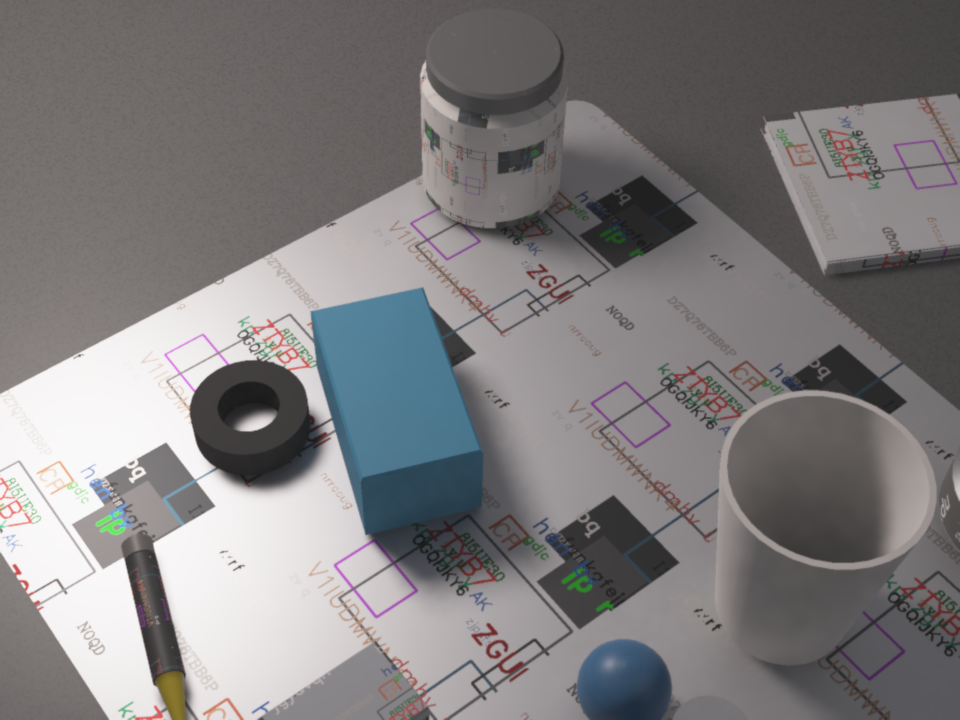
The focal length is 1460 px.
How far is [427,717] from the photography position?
637mm

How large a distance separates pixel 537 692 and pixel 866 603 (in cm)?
15.5

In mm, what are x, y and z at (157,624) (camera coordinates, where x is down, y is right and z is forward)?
(123, -150, 679)

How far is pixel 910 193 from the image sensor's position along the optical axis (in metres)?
0.869

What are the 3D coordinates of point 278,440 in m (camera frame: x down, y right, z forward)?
(0.041, -0.102, 0.740)

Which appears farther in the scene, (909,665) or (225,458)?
(225,458)

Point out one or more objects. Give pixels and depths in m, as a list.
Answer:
- ball (624, 682): 0.636 m
- jar (493, 117): 0.790 m

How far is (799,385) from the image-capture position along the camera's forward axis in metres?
0.791

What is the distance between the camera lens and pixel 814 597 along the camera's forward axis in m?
0.617

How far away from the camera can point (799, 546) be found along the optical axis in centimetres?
71.7

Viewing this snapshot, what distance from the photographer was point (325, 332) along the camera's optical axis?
744mm

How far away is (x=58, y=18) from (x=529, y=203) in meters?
0.363

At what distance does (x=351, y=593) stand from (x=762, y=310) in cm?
28.8

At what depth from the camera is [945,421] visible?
777 millimetres

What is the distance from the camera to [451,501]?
726 mm

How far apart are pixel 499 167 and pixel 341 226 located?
0.107 metres

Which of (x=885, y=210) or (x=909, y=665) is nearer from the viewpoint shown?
(x=909, y=665)

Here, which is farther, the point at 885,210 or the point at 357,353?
the point at 885,210
